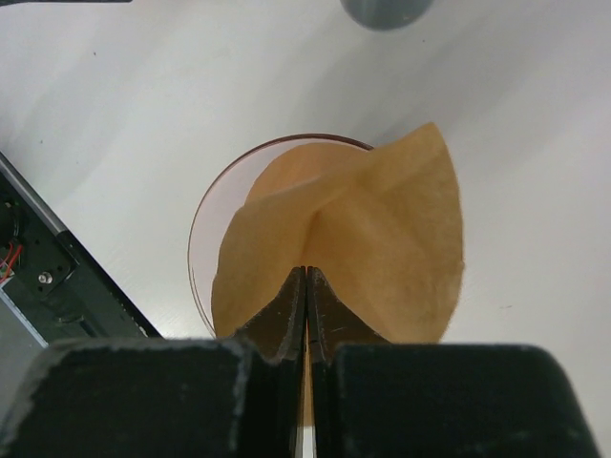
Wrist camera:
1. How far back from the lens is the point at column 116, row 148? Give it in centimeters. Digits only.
40.0
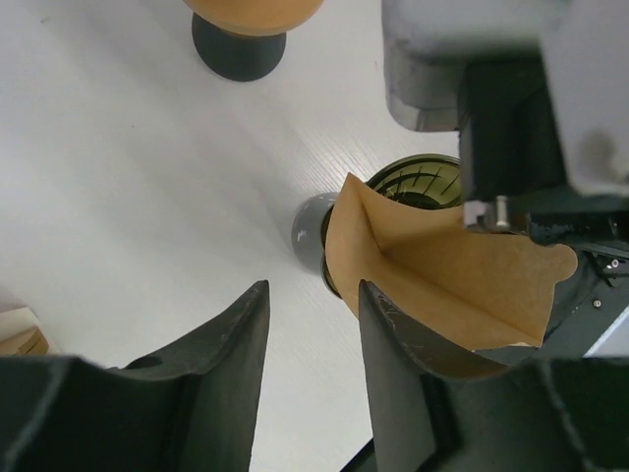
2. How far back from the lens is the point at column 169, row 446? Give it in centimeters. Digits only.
5.7
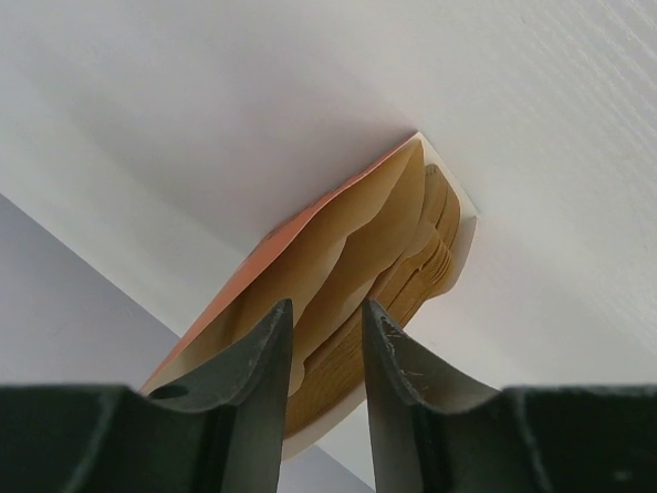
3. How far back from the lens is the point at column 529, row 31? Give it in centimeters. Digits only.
16.6
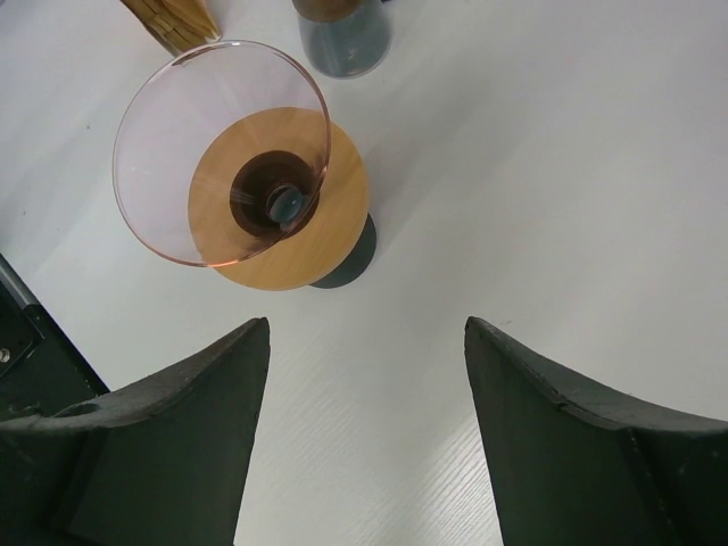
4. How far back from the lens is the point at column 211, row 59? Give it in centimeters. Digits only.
23.3
